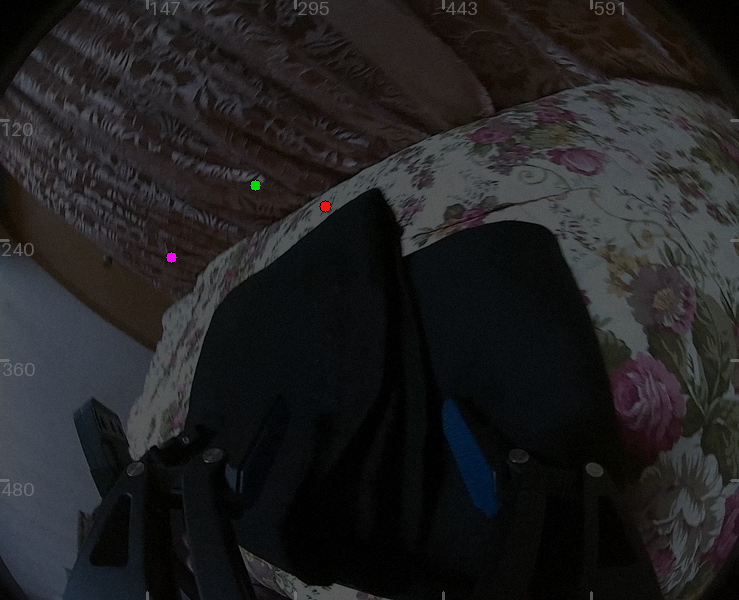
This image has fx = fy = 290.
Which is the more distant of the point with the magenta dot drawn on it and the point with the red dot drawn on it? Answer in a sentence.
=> Comparing the point with the red dot drawn on it and the point with the magenta dot drawn on it, the more distant object is the point with the magenta dot drawn on it.
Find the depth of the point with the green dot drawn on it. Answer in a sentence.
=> The point with the green dot drawn on it is at a depth of 0.53 meters.
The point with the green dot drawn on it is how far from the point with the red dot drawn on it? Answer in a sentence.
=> The distance of the point with the red dot drawn on it from the point with the green dot drawn on it is about 0.21 meters.
